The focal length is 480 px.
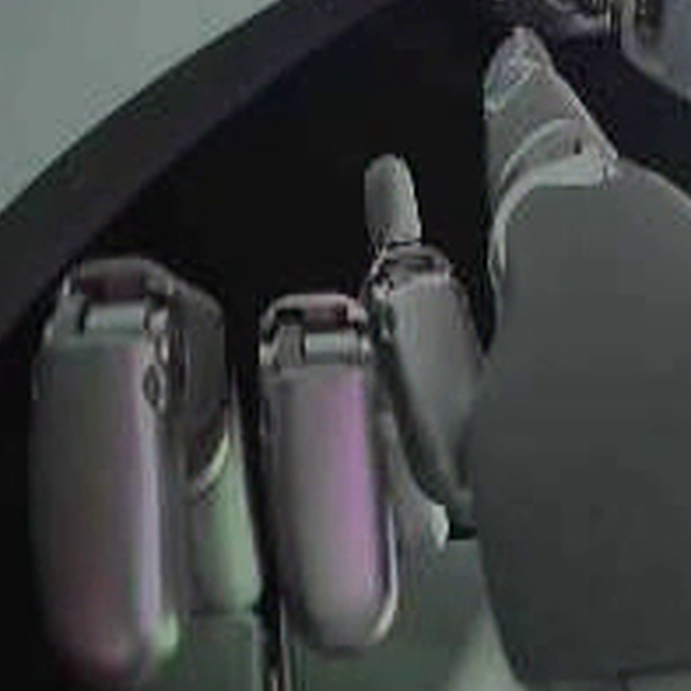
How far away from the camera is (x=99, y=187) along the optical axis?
0.277 m

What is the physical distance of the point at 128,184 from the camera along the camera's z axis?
0.996 ft

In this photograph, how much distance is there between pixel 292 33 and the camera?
34.6cm

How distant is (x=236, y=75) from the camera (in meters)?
0.326

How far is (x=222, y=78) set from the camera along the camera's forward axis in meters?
0.314
